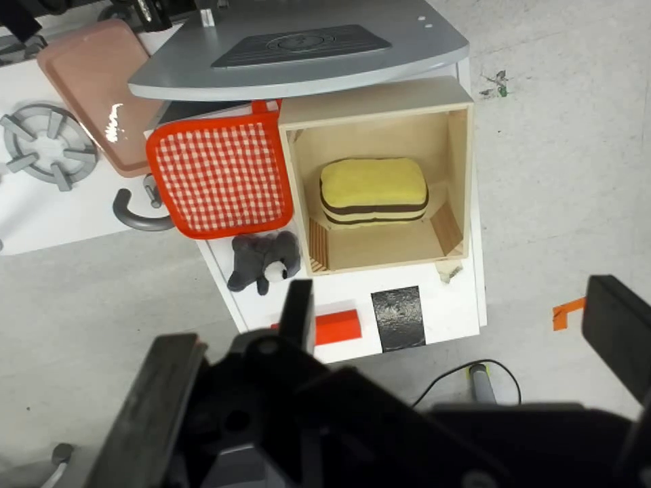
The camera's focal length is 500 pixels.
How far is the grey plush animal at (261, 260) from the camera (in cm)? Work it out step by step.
True size ~ 5.2 cm
Endpoints: (258, 235), (266, 293)
Size in pixels = sqrt((266 - 258)**2 + (293 - 235)**2) = 59 px
Depth = focal length * true size / size in pixels = 500 * 5.2 / 59 = 44.1 cm
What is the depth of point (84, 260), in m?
1.438
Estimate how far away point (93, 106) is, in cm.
74.1
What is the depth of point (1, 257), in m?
1.413
